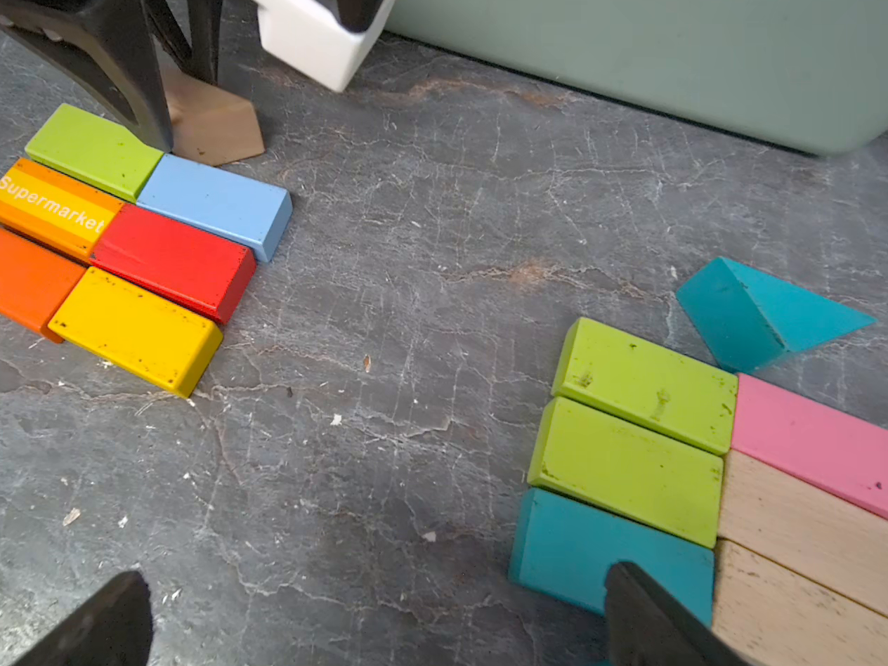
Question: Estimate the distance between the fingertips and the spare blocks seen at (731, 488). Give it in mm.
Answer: 140 mm.

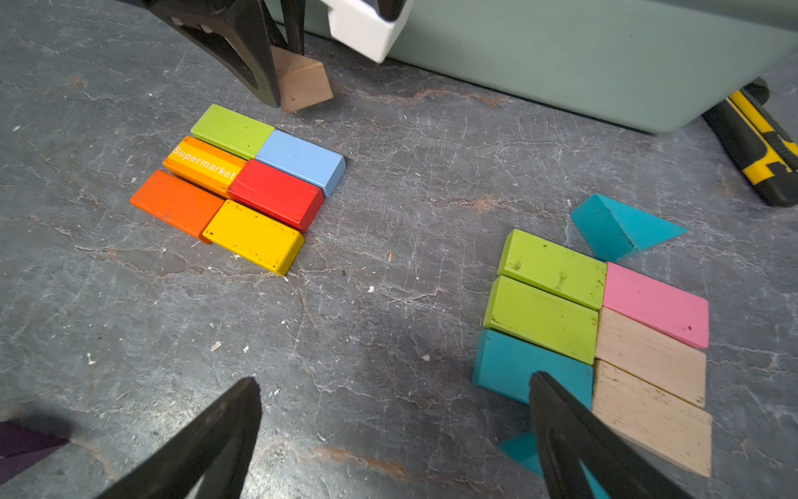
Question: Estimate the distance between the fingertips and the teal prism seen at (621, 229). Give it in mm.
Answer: 171 mm.

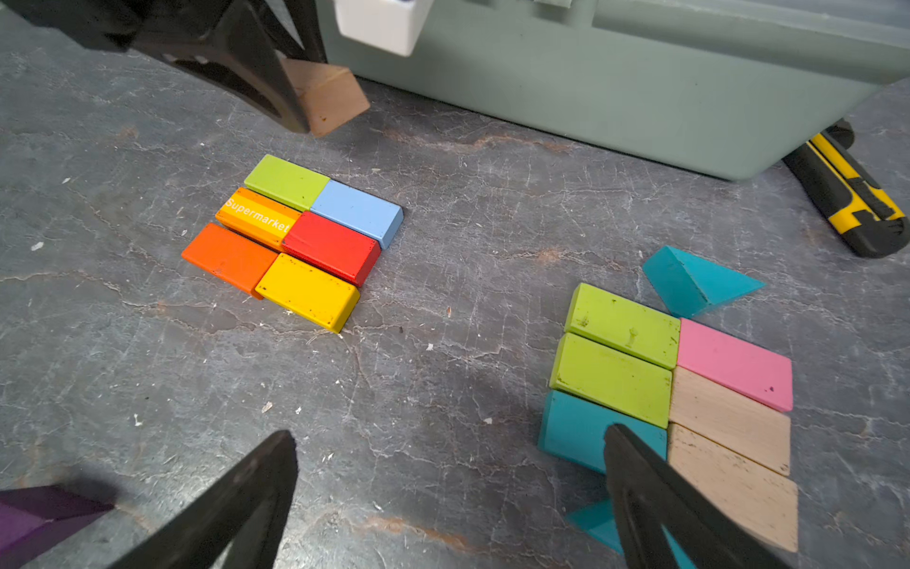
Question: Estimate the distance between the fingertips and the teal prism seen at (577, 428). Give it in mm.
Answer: 103 mm.

